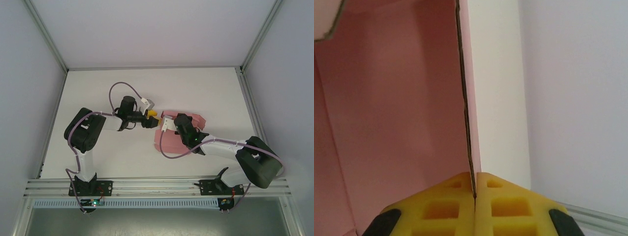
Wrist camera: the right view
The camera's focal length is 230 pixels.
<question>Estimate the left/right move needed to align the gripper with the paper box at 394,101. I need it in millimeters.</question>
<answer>Left 49 mm</answer>
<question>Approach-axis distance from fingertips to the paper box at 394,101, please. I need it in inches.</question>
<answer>Roughly 2.3 in</answer>
